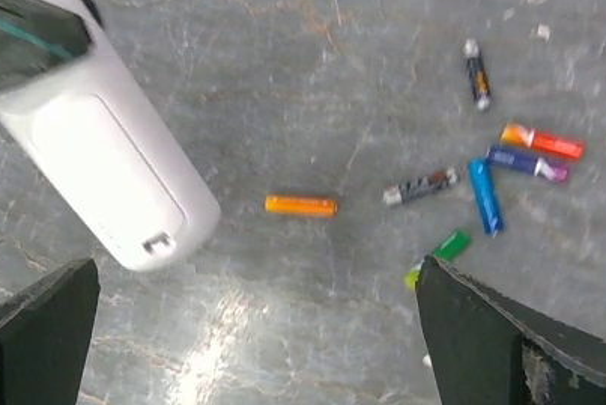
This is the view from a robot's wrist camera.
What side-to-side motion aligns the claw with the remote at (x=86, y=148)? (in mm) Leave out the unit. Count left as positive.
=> 55
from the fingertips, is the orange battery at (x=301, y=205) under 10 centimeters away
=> no
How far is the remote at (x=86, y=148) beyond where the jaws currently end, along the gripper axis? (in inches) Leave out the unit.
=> 2.2
